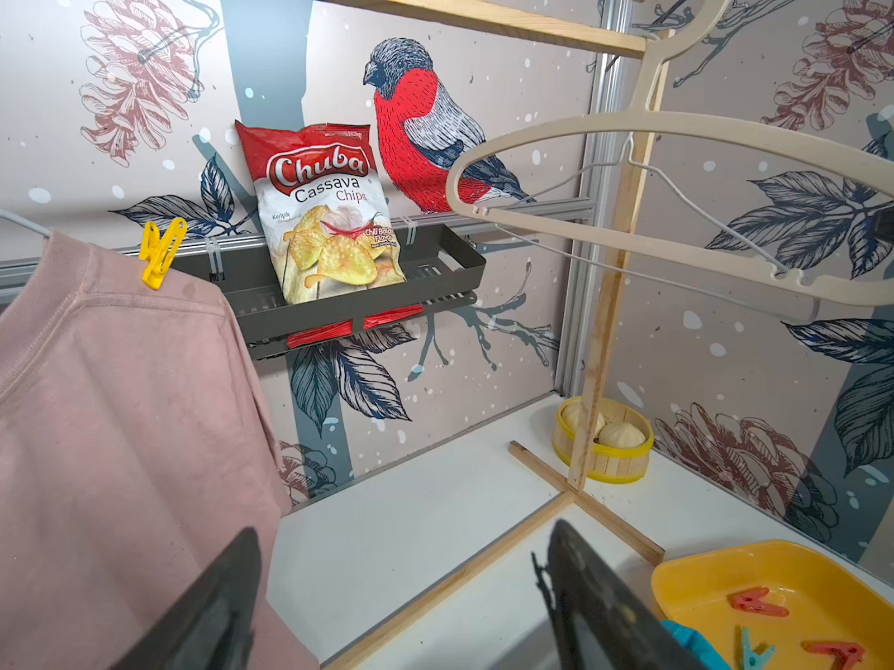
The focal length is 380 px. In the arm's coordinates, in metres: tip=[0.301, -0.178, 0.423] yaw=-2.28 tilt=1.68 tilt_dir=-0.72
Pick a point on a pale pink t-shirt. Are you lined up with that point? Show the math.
Pale pink t-shirt: pixel (66, 475)
Spot straight below the gripper: below the picture
Offset right in the picture ≈ -0.173 m
Offset up in the picture ≈ 0.086 m
Picture right, in the arm's axes = (cos(yaw), sin(yaw)) = (cos(-2.28), sin(-2.28)) = (-0.651, -0.759)
Picture up, in the arm's axes = (-sin(yaw), cos(yaw)) = (0.759, -0.651)
Move = offset right · picture right + offset up · picture up = -0.173 · (-0.651, -0.759) + 0.086 · (0.759, -0.651) = (0.178, 0.075) m
New position = tip + move = (0.301, -0.178) + (0.178, 0.075) = (0.479, -0.103) m
Distance to move = √(0.178² + 0.075²) = 0.193 m
Lined up (within 0.02 m)? 0.193 ≥ 0.02, so no
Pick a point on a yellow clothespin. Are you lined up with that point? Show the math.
Yellow clothespin: pixel (156, 249)
Spot straight below the gripper: below the picture
Offset right in the picture ≈ -0.171 m
Offset up in the picture ≈ 0.199 m
Picture right, in the arm's axes = (cos(yaw), sin(yaw)) = (cos(-2.28), sin(-2.28)) = (-0.651, -0.759)
Picture up, in the arm's axes = (-sin(yaw), cos(yaw)) = (0.759, -0.651)
Move = offset right · picture right + offset up · picture up = -0.171 · (-0.651, -0.759) + 0.199 · (0.759, -0.651) = (0.262, 0.000) m
New position = tip + move = (0.301, -0.178) + (0.262, 0.000) = (0.563, -0.178) m
Distance to move = √(0.262² + 0.000²) = 0.262 m
Lined up (within 0.02 m)? 0.262 ≥ 0.02, so no
